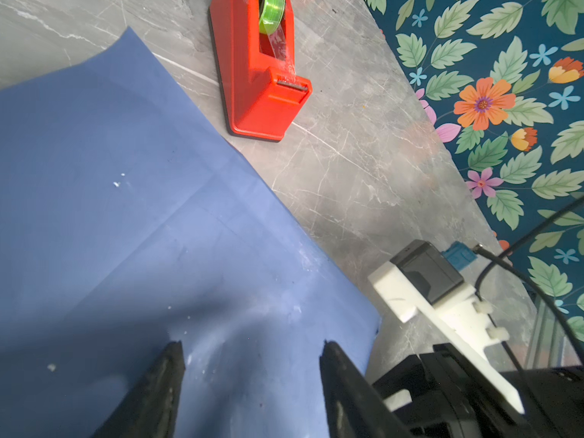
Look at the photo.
from the fingertips, is the red tape dispenser seen at (252, 17) under 300 millimeters away
yes

